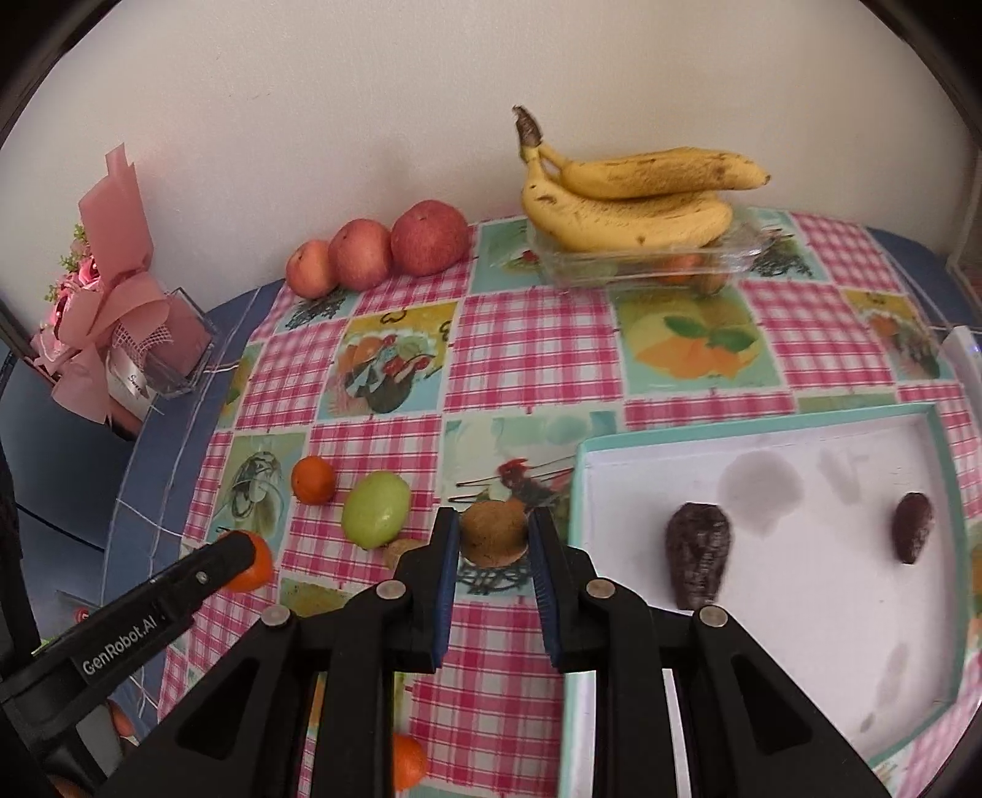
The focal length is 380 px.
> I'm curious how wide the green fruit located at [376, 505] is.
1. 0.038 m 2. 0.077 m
1. 0.038 m
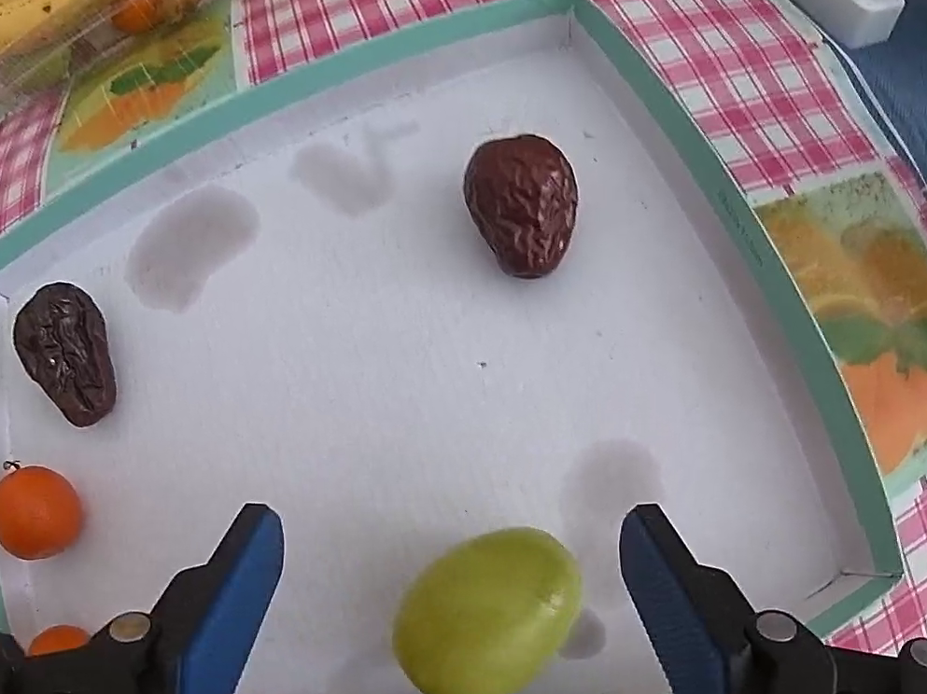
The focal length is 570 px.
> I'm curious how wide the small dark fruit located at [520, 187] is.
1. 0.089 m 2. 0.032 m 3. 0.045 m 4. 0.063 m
2. 0.032 m
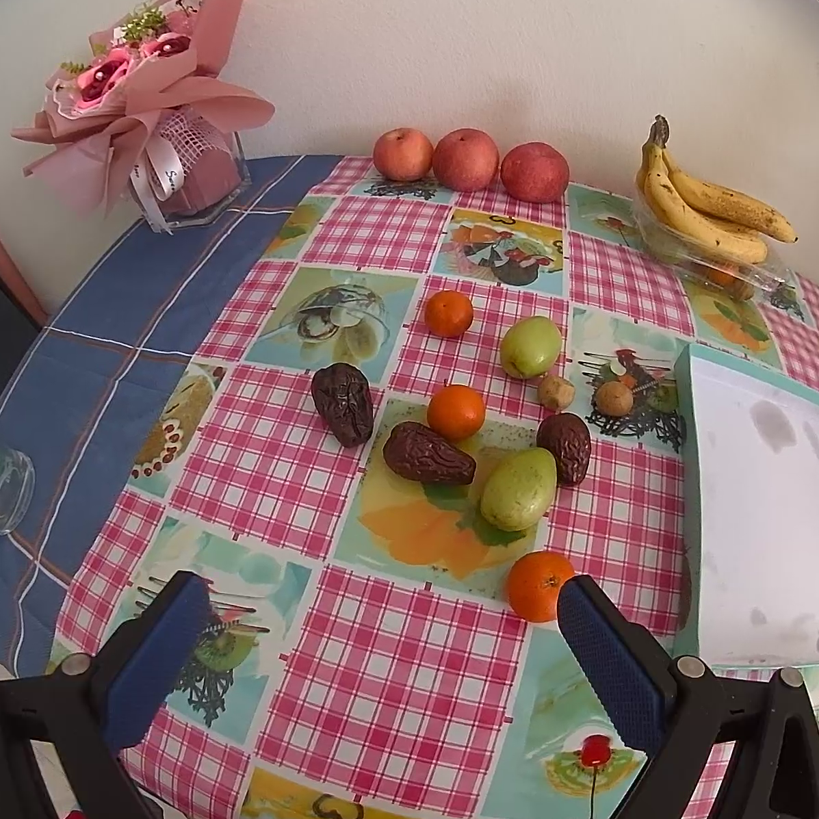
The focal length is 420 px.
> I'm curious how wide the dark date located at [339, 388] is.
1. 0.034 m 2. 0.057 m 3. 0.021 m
1. 0.034 m
